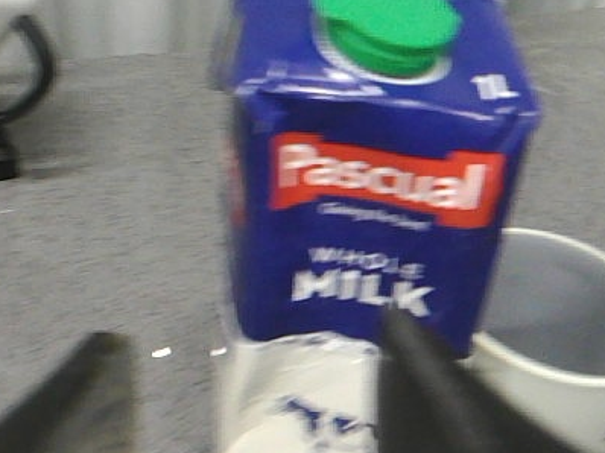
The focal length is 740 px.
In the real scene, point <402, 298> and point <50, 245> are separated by 10.3 in, point to point.
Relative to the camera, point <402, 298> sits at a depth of 8.0 in.
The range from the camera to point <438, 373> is 4.0 in.
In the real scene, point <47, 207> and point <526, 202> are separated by 12.1 in, point to point.
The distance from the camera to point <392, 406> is 4.4 in.
